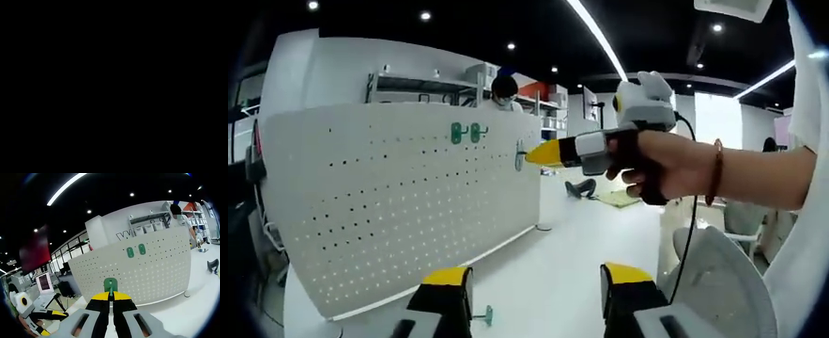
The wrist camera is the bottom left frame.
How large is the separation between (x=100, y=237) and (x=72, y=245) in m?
2.380

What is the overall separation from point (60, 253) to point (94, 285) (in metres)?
5.515

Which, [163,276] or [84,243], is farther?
[84,243]

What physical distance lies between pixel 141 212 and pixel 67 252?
187.19 inches

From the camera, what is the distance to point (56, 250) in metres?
4.505

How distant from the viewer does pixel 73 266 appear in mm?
420

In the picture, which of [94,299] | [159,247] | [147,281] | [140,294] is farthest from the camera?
[140,294]

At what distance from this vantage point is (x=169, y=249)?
23.7 centimetres

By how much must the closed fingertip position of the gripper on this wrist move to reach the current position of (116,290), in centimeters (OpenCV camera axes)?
(-0.2, 0.5, 0.1)

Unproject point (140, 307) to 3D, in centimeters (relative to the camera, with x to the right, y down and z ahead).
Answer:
(16.7, 28.1, 31.6)

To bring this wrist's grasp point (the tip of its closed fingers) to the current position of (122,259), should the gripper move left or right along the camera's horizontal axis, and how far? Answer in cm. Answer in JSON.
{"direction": "right", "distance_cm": 3.6}

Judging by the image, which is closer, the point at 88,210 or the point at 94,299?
the point at 94,299

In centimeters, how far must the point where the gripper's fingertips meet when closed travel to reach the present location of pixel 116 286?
0.3

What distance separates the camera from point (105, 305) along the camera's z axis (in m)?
0.068

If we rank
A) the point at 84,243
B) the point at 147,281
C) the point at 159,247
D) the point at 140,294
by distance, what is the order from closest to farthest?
the point at 159,247 → the point at 147,281 → the point at 140,294 → the point at 84,243

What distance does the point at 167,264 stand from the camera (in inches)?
9.92

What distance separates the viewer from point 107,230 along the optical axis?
108.43 inches

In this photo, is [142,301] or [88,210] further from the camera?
[88,210]

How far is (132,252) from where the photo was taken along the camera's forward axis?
11.50 inches

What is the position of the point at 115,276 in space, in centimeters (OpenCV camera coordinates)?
(2.0, 8.8, 34.0)

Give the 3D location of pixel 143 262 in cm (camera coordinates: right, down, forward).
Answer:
(13.8, 2.1, 28.6)

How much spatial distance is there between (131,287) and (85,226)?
3830 mm

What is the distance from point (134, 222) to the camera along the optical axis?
7.022 ft

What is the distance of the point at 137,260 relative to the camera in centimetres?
29.3

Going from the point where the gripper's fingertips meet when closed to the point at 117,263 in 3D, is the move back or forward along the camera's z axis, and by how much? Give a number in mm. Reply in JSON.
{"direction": "forward", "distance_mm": 195}

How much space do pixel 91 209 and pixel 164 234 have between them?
3.104 m

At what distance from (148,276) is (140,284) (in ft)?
0.179
